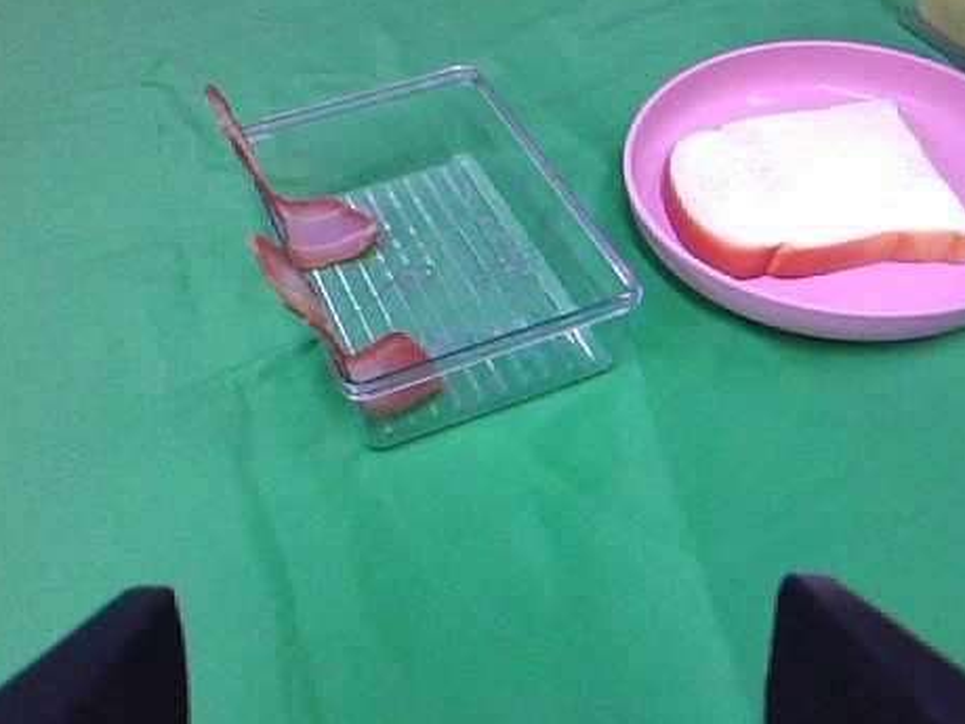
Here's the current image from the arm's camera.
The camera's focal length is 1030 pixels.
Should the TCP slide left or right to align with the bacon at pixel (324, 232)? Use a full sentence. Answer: The bacon at pixel (324, 232) is positioned to the gripper's left.
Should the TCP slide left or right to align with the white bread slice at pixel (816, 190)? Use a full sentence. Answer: The white bread slice at pixel (816, 190) is positioned to the gripper's right.
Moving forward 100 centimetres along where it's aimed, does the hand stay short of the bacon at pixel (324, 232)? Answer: no
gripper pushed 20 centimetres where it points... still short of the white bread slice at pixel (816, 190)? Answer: yes
